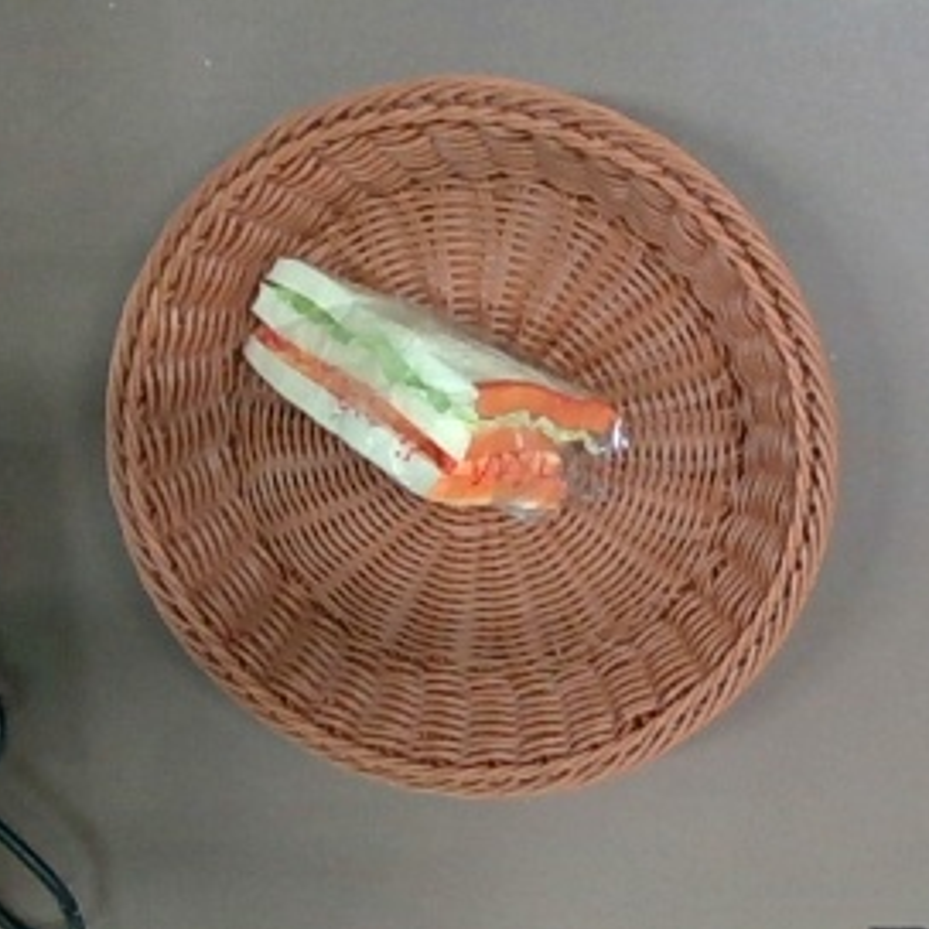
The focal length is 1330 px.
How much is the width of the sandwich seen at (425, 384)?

6.4 cm

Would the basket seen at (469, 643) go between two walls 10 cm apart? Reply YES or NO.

NO

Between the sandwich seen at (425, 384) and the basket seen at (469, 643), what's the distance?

13.4 cm

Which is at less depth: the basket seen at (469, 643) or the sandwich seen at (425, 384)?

the sandwich

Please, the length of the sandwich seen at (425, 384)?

14.5 cm

